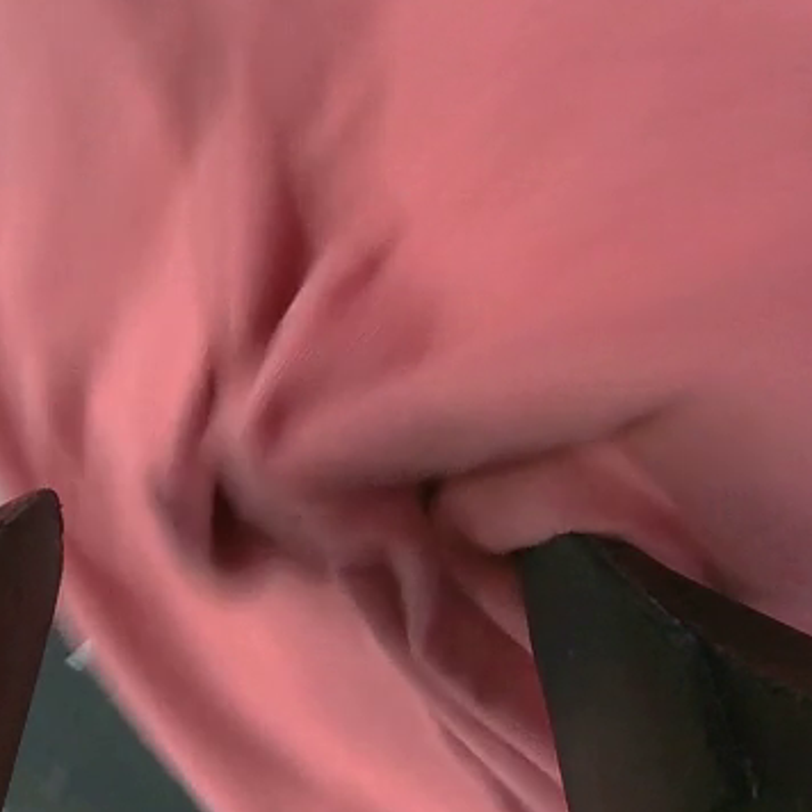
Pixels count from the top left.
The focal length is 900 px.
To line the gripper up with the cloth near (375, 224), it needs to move 1.4 cm to the right.
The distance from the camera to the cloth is 13.5 cm.
